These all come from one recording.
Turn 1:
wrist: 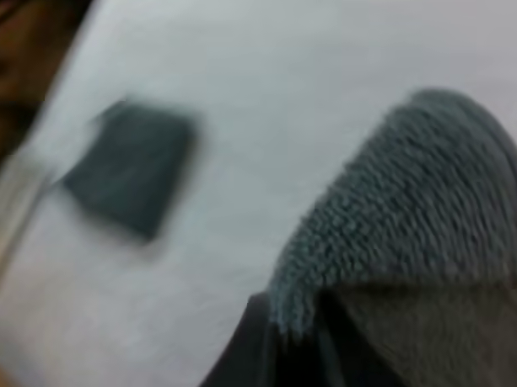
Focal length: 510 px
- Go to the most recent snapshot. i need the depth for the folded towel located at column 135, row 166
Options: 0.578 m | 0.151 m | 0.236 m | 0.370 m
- 0.578 m
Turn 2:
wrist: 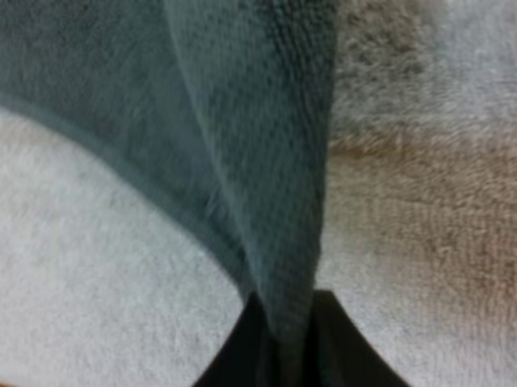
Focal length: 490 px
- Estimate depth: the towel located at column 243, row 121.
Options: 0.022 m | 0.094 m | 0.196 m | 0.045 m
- 0.094 m
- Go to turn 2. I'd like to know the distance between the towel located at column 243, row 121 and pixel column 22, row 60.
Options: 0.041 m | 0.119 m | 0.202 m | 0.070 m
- 0.119 m
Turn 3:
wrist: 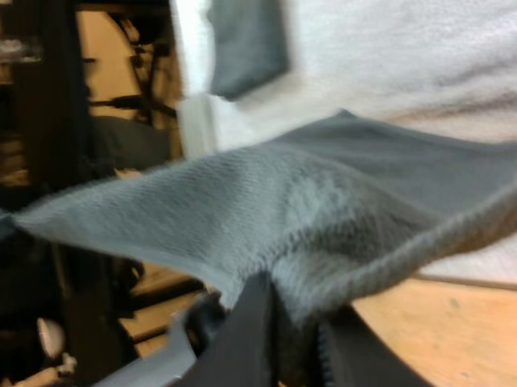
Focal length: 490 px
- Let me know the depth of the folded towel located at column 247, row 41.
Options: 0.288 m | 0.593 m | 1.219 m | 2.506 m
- 0.593 m
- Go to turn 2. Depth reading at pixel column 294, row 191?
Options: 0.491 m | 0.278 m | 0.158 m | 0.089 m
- 0.089 m
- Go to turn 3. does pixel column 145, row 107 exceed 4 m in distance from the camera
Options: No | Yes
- No
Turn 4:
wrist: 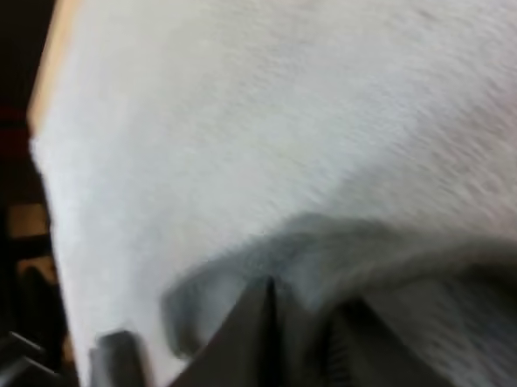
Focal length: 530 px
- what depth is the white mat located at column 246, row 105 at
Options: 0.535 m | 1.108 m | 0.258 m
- 0.258 m
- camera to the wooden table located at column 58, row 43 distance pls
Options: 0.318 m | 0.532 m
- 0.532 m
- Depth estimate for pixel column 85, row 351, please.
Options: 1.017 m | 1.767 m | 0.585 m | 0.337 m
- 0.585 m
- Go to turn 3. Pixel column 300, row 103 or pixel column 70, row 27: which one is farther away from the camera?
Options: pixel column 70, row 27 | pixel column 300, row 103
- pixel column 70, row 27
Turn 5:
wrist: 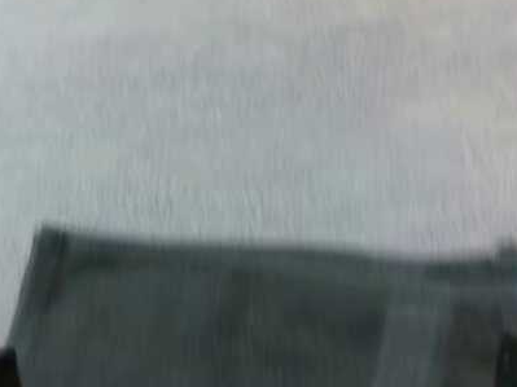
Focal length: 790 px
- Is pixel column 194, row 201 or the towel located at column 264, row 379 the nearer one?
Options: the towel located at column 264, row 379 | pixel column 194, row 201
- the towel located at column 264, row 379
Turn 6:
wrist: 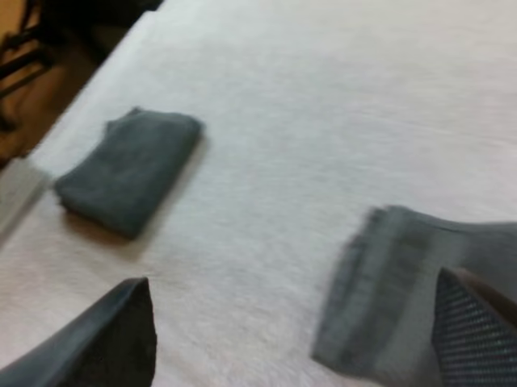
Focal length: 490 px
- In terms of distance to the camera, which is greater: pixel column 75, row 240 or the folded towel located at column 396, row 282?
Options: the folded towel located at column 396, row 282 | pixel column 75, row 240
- pixel column 75, row 240
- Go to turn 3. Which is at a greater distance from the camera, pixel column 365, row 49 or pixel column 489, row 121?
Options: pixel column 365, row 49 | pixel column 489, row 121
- pixel column 365, row 49
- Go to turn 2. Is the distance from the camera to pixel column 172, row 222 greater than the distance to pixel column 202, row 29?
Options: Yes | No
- Yes
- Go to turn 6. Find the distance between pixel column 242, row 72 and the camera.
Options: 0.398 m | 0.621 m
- 0.621 m
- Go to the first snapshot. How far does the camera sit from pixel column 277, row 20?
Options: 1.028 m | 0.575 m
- 0.575 m
